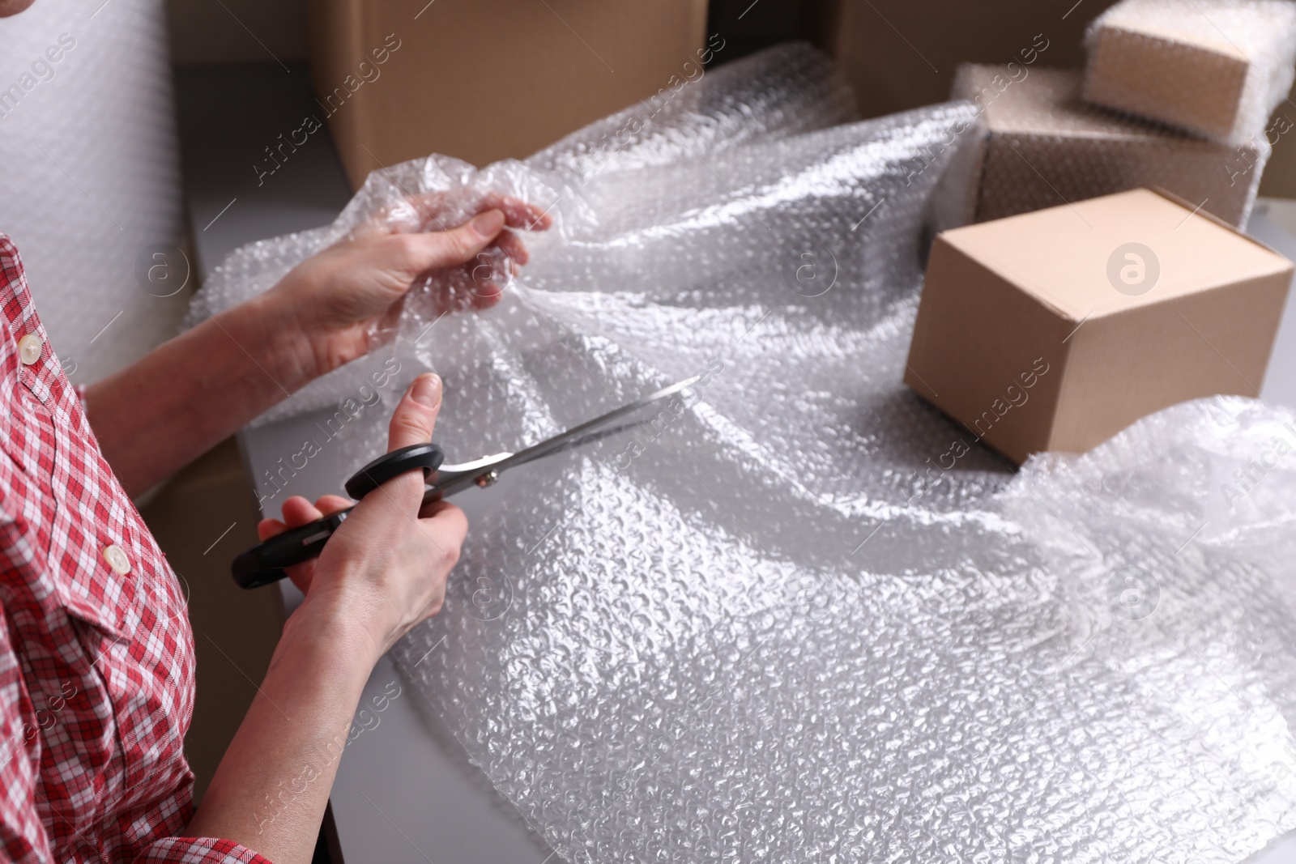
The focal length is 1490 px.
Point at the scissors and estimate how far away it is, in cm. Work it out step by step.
Position in the image: (436, 487)
Endpoints: (233, 561), (700, 378)
Span in pixels = √((700 - 233)² + (561 - 378)²) = 502 px
Physical span ≈ 20.3 cm
Distance = focal length · physical span / span in pixels = 1490 · 20.3 / 502 = 60.3 cm
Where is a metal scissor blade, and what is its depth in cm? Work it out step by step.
Position in the image: (543, 447)
Endpoints: (427, 494), (701, 377)
Span in pixels = √((701 - 427)² + (494 - 377)²) = 298 px
Physical span ≈ 12.9 cm
Distance = focal length · physical span / span in pixels = 1490 · 12.9 / 298 = 64.5 cm
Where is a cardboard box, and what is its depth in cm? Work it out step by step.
Position in the image: (1085, 151)
Endpoints: (978, 135), (1259, 179)
Span in pixels = √((1259 - 978)² + (179 - 135)²) = 284 px
Physical span ≈ 15.3 cm
Distance = focal length · physical span / span in pixels = 1490 · 15.3 / 284 = 80.3 cm
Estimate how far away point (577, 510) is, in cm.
65.5
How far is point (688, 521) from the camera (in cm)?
65.4
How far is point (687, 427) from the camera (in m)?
0.694
